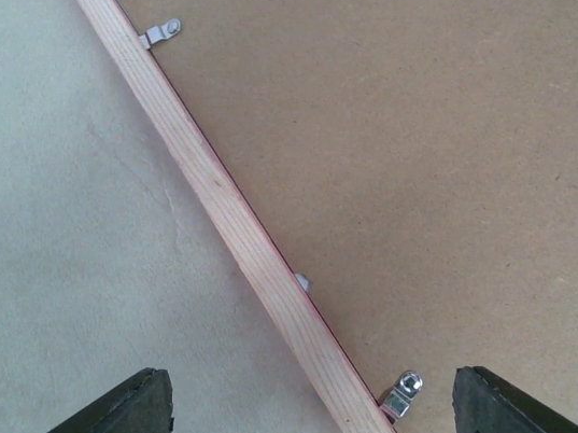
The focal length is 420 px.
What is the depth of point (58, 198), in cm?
19.4
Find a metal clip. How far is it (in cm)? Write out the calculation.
Pixel: (394, 406)
Edge pixels: (387, 417), (417, 373)
Apparent span = sqrt((417 - 387)^2 + (417 - 373)^2) = 53 px
Real span ≈ 2.0 cm
Depth = focal length * real span / apparent span = 420 * 2.0 / 53 = 15.8 cm
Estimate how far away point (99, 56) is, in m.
0.20
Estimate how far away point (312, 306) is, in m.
0.17
